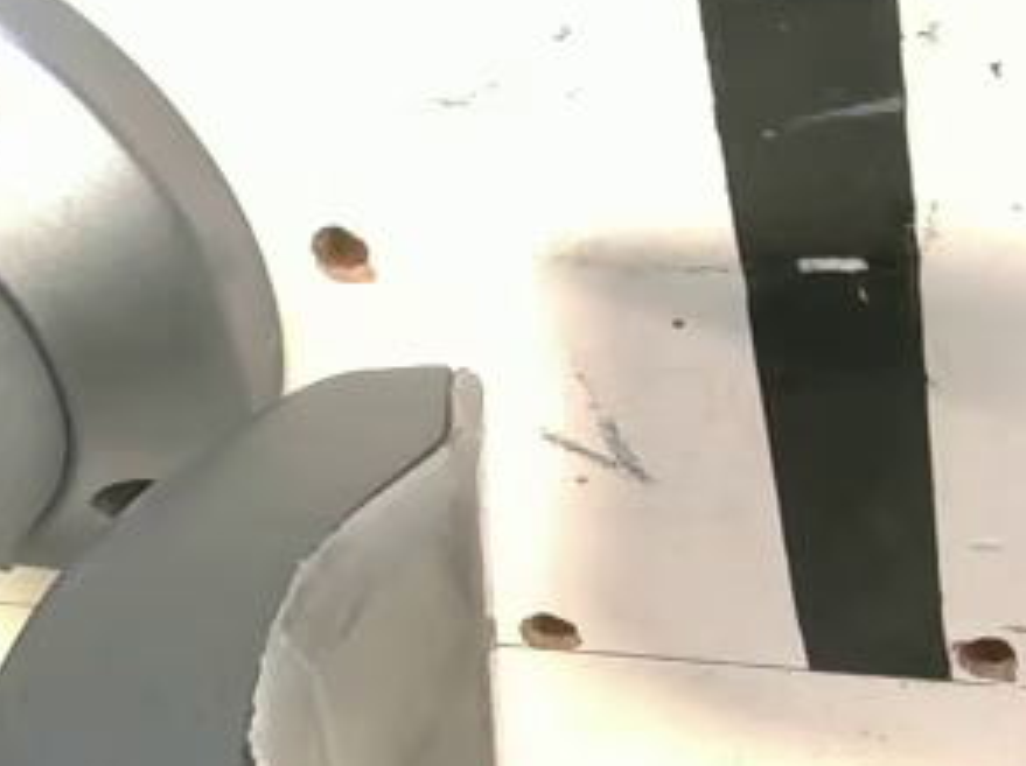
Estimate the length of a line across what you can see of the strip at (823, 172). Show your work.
Actual size ≈ 2.0 cm
Endpoints: (725, 180), (910, 165)
Size in pixels = √((910 − 725)² + (180 − 165)²) = 186 px
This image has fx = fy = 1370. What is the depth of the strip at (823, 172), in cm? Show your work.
Distance = focal length × actual size ÷ size in pixels = 1370 × 2.0 ÷ 186 = 14.7 cm
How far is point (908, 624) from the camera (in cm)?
18.9
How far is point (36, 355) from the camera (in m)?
0.178
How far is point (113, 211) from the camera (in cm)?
17.1
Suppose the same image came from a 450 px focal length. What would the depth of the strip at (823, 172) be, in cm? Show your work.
Distance = focal length × actual size ÷ size in pixels = 450 × 2.0 ÷ 186 = 4.8 cm
